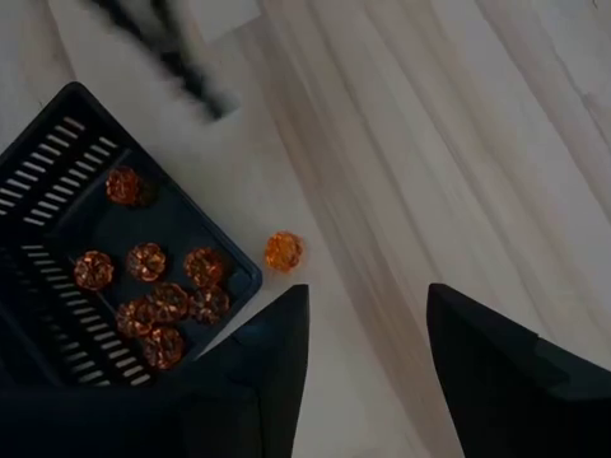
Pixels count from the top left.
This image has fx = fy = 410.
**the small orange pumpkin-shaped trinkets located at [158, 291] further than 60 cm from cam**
Nope

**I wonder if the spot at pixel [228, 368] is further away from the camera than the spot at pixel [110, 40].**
Nope

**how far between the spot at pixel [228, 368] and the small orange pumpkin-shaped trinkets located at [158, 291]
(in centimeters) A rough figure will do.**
About 21 cm

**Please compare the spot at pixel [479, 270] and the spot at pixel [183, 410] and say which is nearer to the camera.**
The spot at pixel [183, 410]

